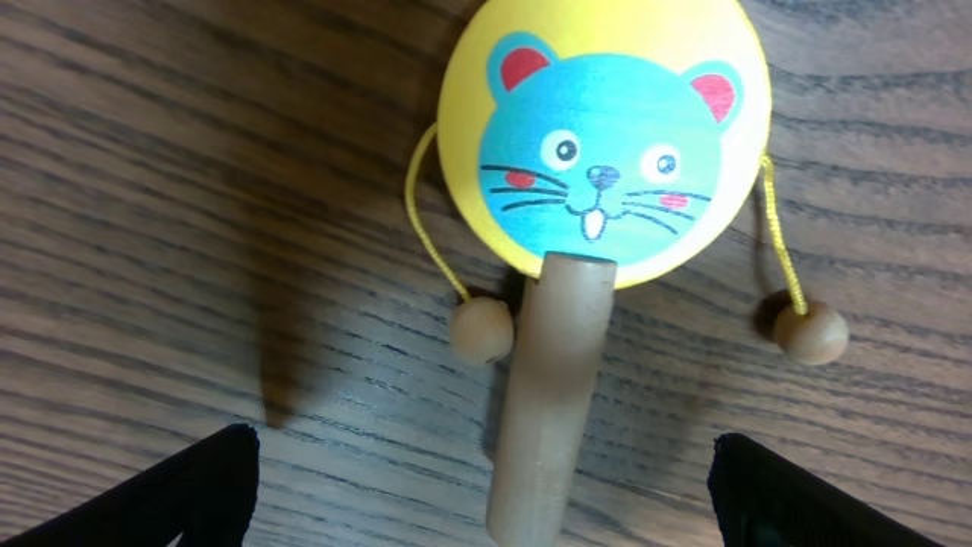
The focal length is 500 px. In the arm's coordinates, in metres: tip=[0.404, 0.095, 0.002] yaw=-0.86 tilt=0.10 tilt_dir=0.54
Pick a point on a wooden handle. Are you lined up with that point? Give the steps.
Wooden handle: at (568, 301)
Where the gripper would land: (482, 450)
Gap right in the picture ≈ 0.013 m
Gap up in the picture ≈ 0.034 m
Picture right, in the arm's axes = (cos(yaw), sin(yaw)) = (cos(-0.86), sin(-0.86)) = (0.652, -0.758)
Picture up, in the arm's axes = (-sin(yaw), cos(yaw)) = (0.758, 0.652)
Move = gap right × picture right + gap up × picture up = 0.013 × (0.652, -0.758) + 0.034 × (0.758, 0.652) = (0.034, 0.012) m
Target = tip + move = (0.404, 0.095) + (0.034, 0.012) = (0.438, 0.107) m
Distance to move = √(0.034² + 0.012²) = 0.036 m
Lined up (within 0.02 m)? 0.036 ≥ 0.02, so no
